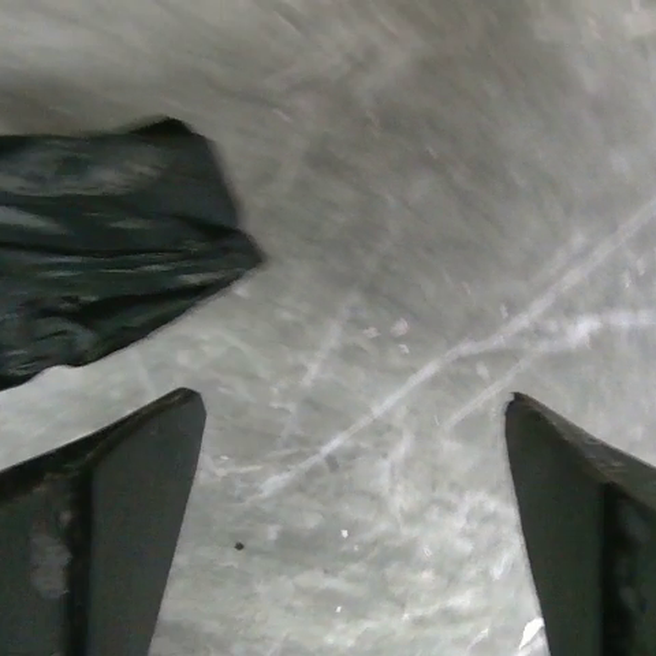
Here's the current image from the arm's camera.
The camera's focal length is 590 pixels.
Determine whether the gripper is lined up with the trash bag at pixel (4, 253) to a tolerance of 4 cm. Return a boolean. false
